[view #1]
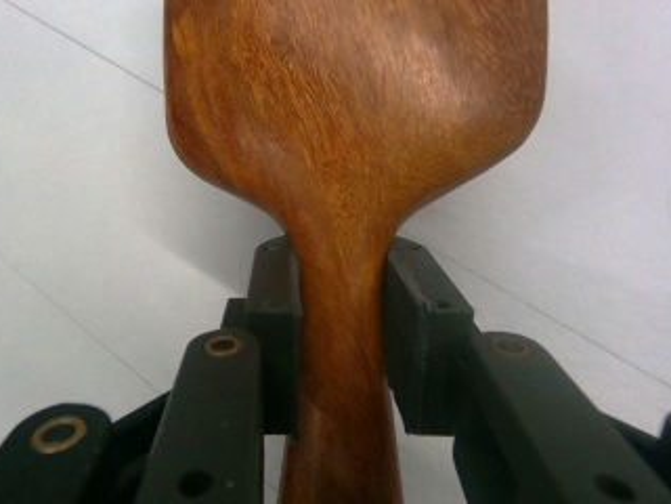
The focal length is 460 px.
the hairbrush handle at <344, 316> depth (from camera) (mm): 86
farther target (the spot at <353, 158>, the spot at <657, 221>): spot at <657, 221>
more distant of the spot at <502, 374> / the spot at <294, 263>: spot at <294, 263>
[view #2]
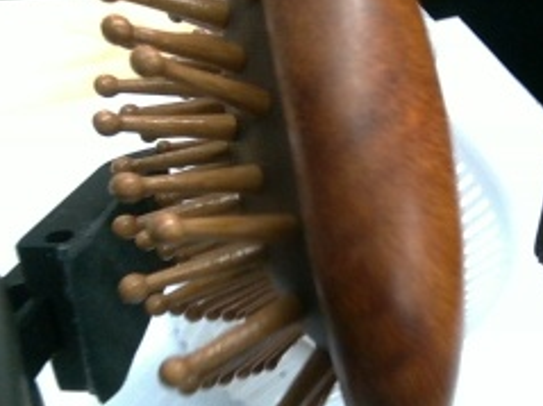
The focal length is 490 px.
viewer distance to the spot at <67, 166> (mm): 245
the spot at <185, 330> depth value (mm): 205
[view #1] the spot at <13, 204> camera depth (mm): 175
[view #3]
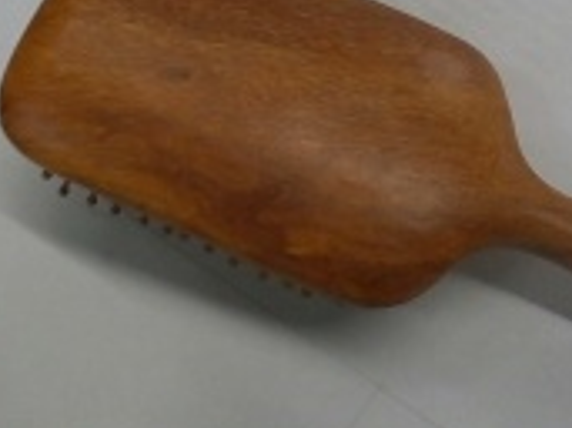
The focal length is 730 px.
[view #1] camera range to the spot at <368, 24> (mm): 77
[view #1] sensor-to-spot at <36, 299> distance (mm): 163
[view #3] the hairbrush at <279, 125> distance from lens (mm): 181
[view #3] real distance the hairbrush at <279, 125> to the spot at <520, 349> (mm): 90
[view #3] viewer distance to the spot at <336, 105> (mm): 184
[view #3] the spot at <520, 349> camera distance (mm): 201
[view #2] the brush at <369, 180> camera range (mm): 59
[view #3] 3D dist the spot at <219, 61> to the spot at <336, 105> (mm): 32
